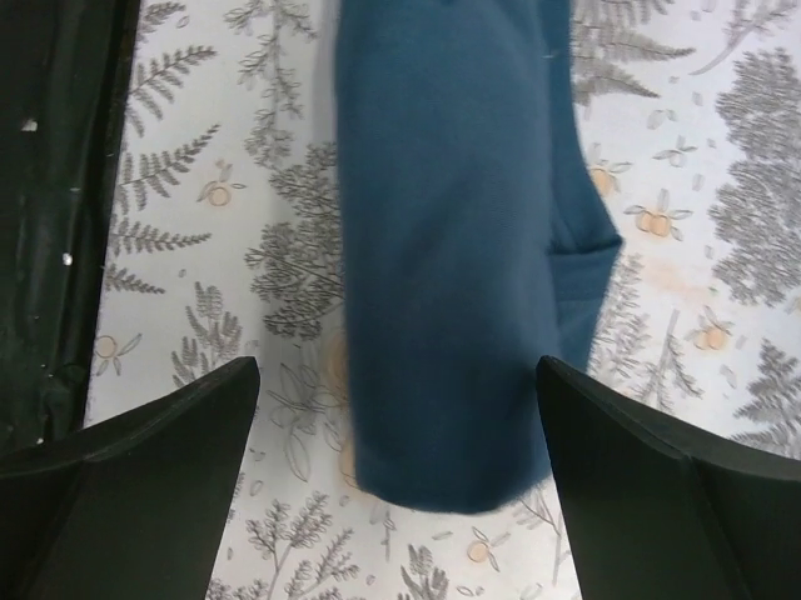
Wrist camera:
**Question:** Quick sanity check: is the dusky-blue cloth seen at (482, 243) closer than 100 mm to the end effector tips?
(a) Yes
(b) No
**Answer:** (a)

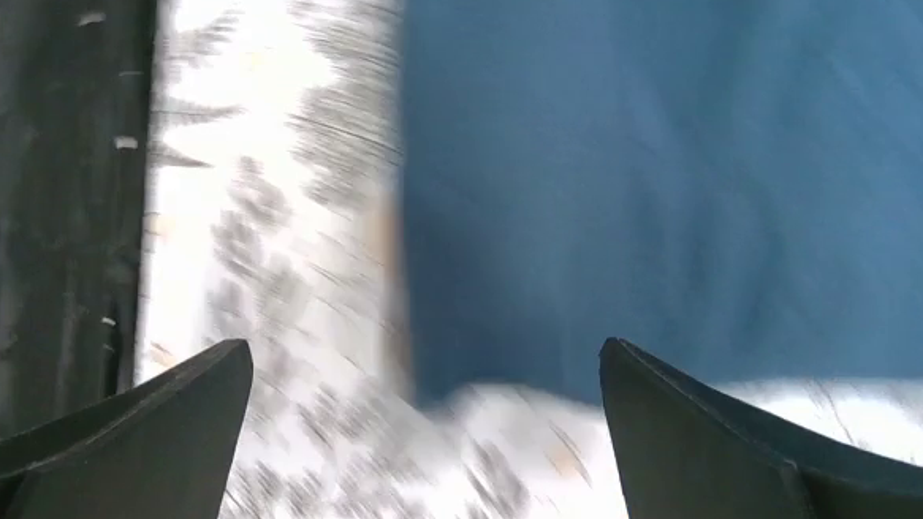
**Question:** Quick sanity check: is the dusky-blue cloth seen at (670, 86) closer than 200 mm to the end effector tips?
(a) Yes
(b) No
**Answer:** (a)

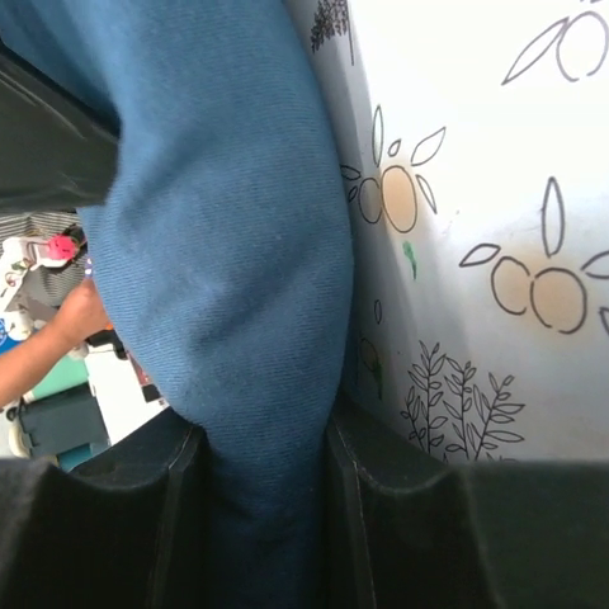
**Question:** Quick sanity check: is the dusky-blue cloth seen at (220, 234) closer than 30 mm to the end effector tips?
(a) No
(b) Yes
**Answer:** (a)

